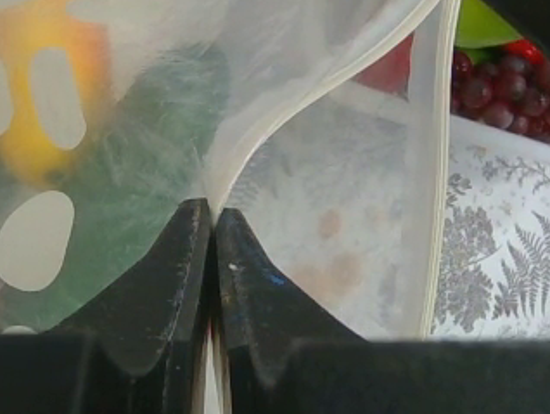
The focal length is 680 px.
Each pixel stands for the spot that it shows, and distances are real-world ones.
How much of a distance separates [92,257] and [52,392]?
14.2 centimetres

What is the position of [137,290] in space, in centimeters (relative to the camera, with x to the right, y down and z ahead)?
(-1.9, 1.1, 9.4)

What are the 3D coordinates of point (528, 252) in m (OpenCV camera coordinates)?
(0.235, 0.040, 0.660)

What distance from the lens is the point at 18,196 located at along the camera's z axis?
19.0 centimetres

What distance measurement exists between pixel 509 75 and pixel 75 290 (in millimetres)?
378

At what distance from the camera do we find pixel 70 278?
17.2 centimetres

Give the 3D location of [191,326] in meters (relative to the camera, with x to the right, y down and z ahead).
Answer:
(-0.010, 0.014, 0.084)

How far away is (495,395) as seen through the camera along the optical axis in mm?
34

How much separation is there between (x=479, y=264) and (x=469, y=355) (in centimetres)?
60.2

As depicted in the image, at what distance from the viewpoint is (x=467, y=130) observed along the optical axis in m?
0.421

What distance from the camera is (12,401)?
1.24 inches

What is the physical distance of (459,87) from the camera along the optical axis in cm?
47.1

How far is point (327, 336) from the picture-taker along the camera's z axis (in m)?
0.080

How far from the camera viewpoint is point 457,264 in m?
0.592

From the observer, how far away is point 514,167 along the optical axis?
639mm

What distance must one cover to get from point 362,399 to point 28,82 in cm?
19.0

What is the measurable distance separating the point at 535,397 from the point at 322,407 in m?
0.010
